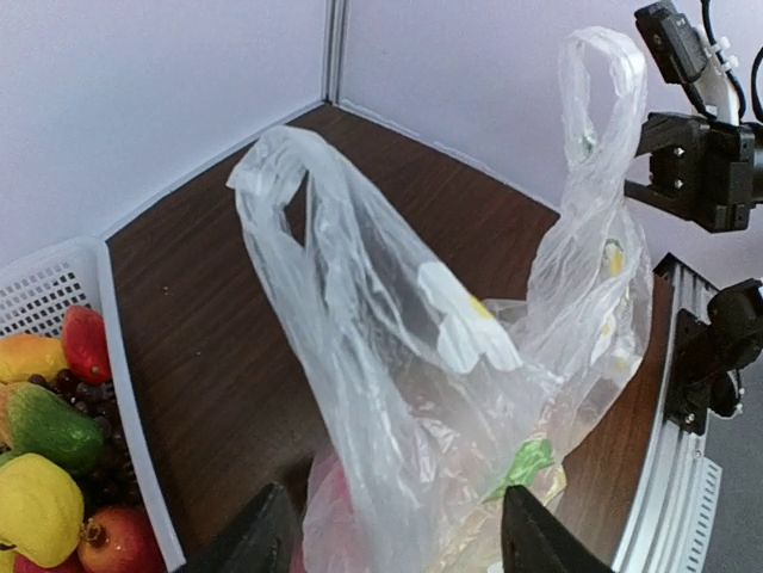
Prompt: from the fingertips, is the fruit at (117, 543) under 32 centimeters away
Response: yep

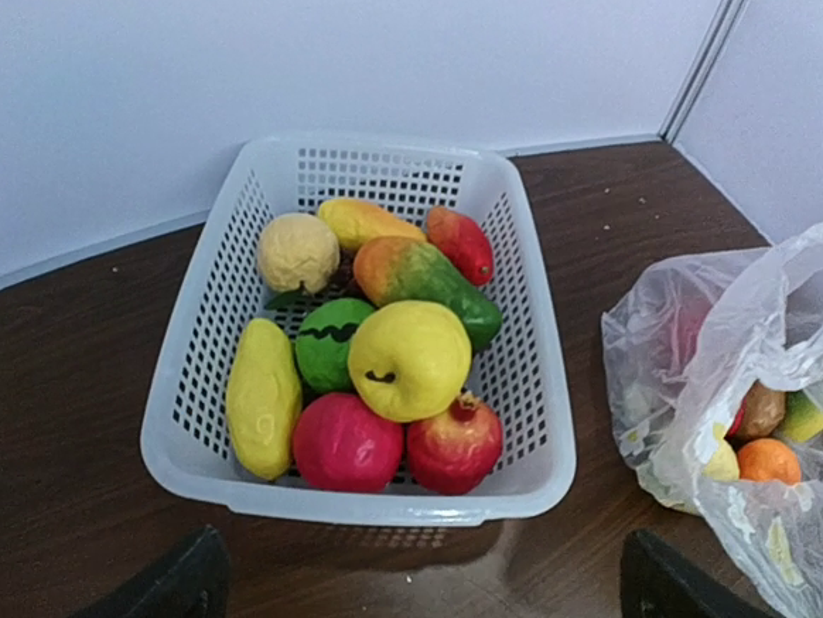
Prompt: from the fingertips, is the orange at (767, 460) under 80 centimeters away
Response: yep

